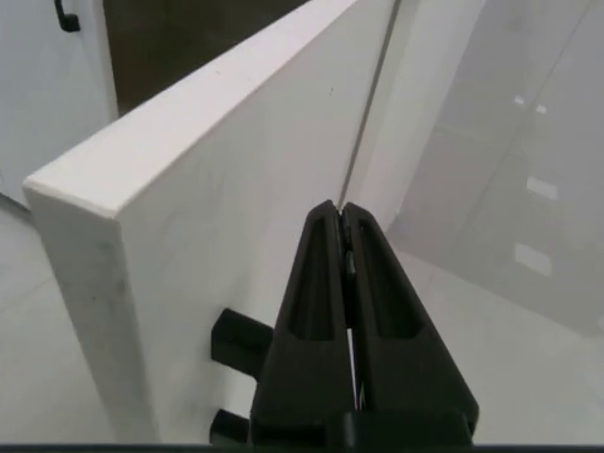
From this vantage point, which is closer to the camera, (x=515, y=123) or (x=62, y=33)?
(x=62, y=33)

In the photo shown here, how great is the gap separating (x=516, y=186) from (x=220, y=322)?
1044 millimetres

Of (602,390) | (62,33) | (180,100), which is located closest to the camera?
(180,100)

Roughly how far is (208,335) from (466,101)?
96.6 cm

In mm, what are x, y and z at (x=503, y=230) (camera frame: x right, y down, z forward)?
(544, 13, 1090)

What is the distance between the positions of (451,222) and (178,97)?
1.14m

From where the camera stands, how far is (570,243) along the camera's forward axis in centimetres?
102.4

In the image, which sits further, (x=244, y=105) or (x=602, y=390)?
(x=602, y=390)

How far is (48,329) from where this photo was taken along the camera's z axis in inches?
33.11

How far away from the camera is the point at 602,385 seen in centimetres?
88.8

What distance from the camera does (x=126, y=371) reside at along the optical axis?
0.10 m

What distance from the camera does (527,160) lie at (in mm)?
960

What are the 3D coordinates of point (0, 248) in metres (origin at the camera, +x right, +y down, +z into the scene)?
(-0.707, 0.052, 0.971)

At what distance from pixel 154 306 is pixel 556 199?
43.48 inches

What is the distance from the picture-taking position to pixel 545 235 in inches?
41.18

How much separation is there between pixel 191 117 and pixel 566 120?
1.01 metres

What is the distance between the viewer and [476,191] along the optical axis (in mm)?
1059

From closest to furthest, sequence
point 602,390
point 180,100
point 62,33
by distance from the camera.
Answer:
point 180,100
point 62,33
point 602,390

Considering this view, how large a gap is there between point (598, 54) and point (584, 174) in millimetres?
263

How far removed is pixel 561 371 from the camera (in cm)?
90.5

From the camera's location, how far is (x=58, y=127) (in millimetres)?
775

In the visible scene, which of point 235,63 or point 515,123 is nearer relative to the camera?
point 235,63

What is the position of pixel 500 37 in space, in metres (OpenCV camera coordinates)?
(0.413, -0.395, 0.840)
